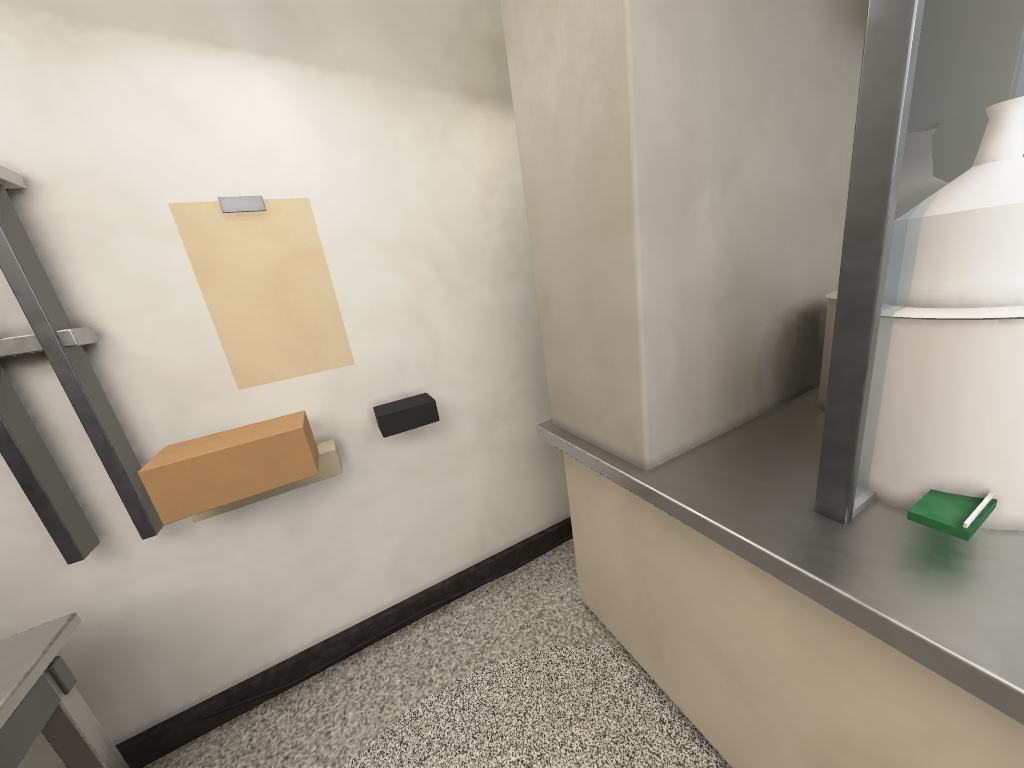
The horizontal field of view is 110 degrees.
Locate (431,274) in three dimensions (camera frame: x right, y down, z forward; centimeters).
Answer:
(-35.9, -48.8, 161.1)

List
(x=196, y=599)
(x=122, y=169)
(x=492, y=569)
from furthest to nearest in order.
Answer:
(x=492, y=569)
(x=196, y=599)
(x=122, y=169)

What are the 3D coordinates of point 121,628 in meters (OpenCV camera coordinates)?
(-1.437, 0.900, 1.331)

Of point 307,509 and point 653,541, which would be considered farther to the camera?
point 307,509

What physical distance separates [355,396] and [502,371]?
0.707 meters

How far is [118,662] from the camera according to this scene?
1346 mm

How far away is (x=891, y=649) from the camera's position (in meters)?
0.678

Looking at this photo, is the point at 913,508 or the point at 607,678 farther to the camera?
the point at 607,678

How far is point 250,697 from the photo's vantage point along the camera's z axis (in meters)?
1.532

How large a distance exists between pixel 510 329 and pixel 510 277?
25.5cm

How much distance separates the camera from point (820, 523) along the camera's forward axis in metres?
0.814

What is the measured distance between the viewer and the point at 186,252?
122.3 cm

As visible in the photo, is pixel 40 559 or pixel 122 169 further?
pixel 40 559

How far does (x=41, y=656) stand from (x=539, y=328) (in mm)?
1916

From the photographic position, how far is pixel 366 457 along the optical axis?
1.628 m

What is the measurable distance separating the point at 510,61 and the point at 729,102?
0.693 meters

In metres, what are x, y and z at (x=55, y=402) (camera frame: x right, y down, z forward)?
(-1.447, 0.059, 1.146)

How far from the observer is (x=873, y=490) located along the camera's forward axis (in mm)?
859

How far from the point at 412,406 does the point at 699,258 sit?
115.1 cm

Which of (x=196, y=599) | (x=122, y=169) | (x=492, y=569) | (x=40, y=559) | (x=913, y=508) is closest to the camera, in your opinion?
(x=913, y=508)

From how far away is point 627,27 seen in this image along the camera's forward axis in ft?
2.642

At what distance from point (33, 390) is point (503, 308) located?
1642 millimetres

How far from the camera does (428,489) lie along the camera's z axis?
1798 millimetres
